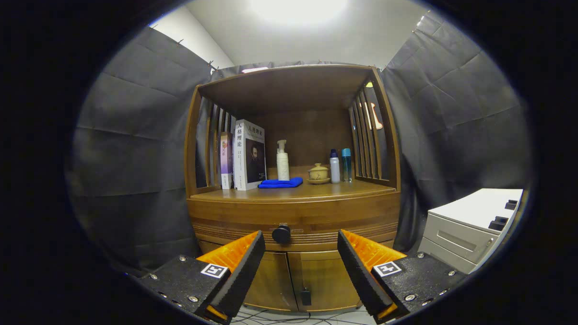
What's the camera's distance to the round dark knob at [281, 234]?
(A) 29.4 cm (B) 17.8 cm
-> A
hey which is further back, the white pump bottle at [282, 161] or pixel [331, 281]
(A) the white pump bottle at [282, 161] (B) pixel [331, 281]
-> A
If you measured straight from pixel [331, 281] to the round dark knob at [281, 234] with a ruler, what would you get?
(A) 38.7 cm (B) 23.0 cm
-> B
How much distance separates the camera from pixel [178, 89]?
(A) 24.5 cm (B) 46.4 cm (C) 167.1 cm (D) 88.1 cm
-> D
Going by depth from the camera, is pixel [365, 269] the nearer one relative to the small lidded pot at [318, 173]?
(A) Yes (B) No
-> A
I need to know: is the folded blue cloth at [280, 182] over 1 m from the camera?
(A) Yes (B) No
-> B
